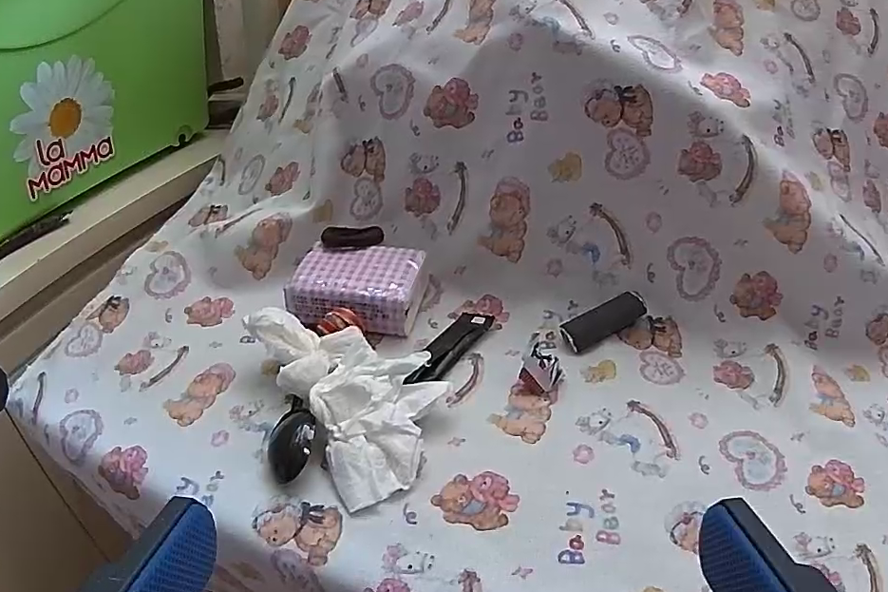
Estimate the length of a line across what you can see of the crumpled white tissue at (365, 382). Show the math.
True span ~ 5.9 cm
Edges: (312, 412), (422, 352)
Span in the image = sqrt((422 - 312)**2 + (412 - 352)**2) = 125 px
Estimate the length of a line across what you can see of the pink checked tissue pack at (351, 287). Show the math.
True span ~ 7.6 cm
Edges: (288, 282), (421, 293)
Span in the image = sqrt((421 - 288)**2 + (293 - 282)**2) = 133 px
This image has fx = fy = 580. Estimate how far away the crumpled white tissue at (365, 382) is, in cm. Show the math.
Distance = focal length * true span / span in the image = 580 * 5.9 / 125 = 27.4 cm
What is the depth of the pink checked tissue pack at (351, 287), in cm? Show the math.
Distance = focal length * true span / span in the image = 580 * 7.6 / 133 = 33.1 cm
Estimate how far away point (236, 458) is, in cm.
25.0
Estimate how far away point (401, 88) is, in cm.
34.0
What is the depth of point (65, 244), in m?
0.398
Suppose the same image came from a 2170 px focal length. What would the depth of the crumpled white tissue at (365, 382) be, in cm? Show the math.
Distance = focal length * true span / span in the image = 2170 * 5.9 / 125 = 102.4 cm
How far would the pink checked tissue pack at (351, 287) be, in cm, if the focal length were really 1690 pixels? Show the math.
Distance = focal length * true span / span in the image = 1690 * 7.6 / 133 = 96.6 cm
